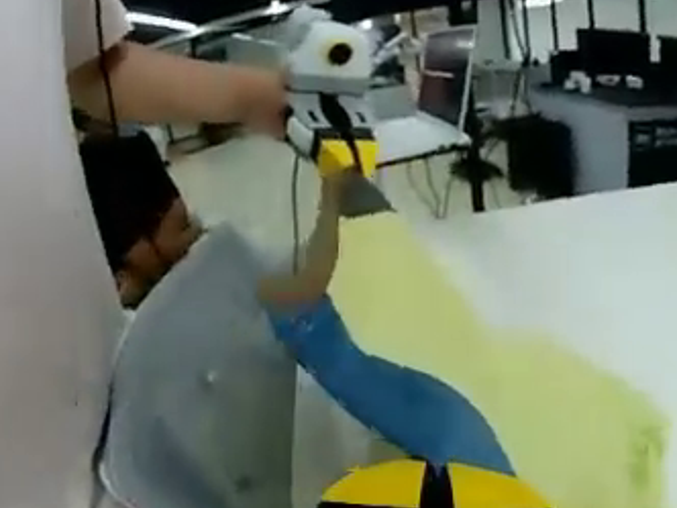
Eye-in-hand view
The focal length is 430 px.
**Question:** Along the viewing direction, how far away is the spot at (98,431) in m?
**Answer:** Roughly 0.26 m.

**Question:** I'd like to know the distance between the spot at (421,486) and the spot at (539,105). Report lengths in m.
**Answer:** Roughly 3.14 m.

**Question:** Quick one: depth of the spot at (92,327) in m?
**Answer:** Roughly 0.31 m.

